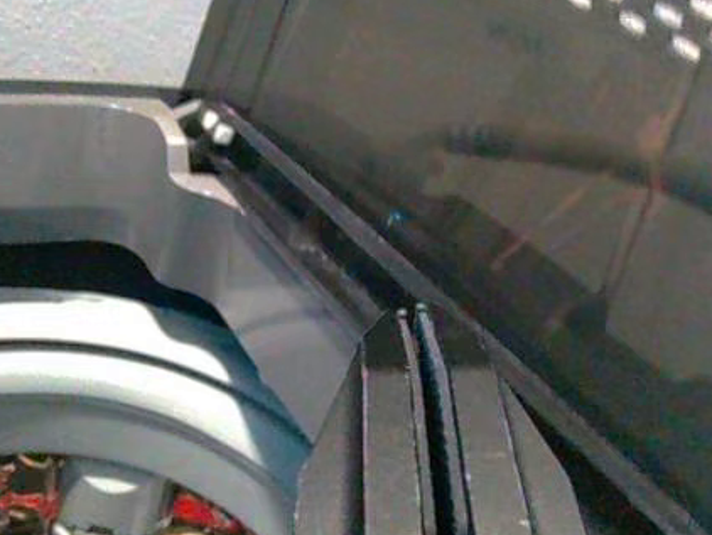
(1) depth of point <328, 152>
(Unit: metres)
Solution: About 0.320 m from the camera.
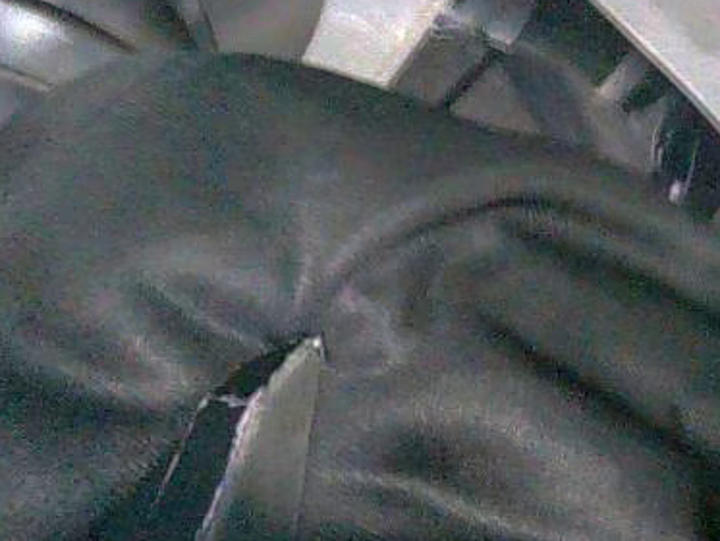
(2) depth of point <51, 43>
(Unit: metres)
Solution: About 0.345 m from the camera.
